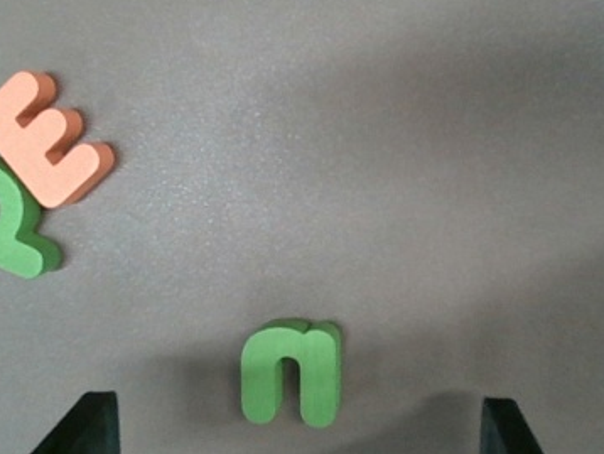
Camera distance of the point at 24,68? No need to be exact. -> Roughly 0.17 m from the viewpoint.
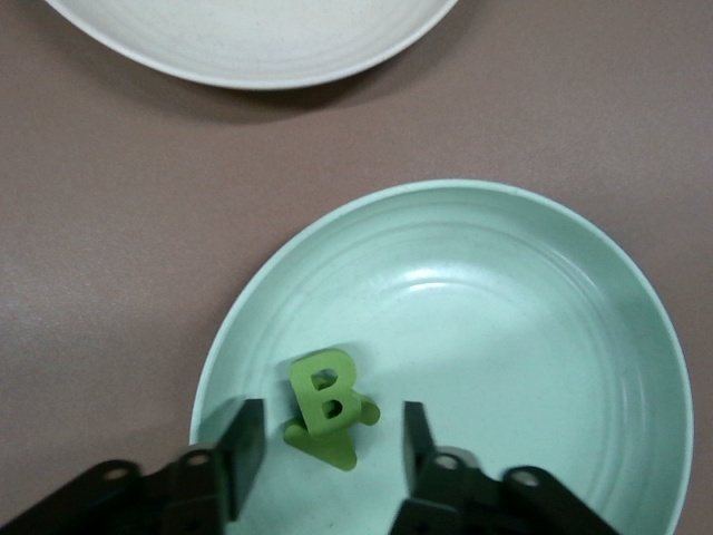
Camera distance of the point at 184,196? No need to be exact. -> Roughly 0.18 m from the viewpoint.
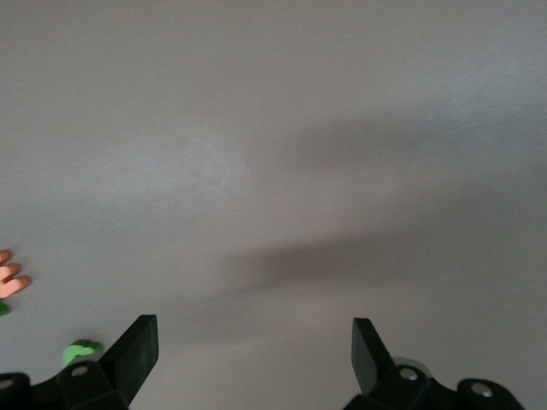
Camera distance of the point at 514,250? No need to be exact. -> Roughly 0.22 m from the viewpoint.
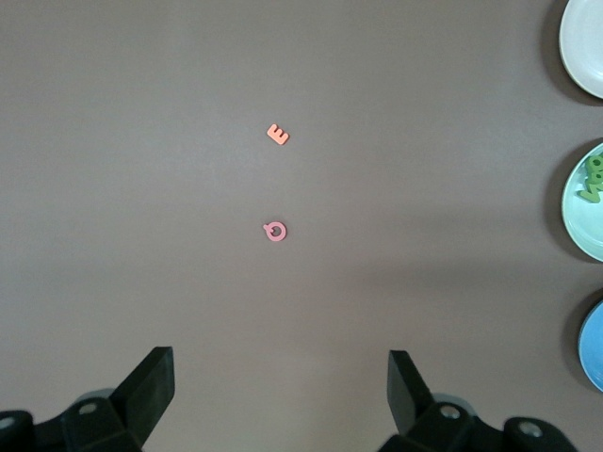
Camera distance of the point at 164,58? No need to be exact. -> Roughly 0.59 m from the viewpoint.
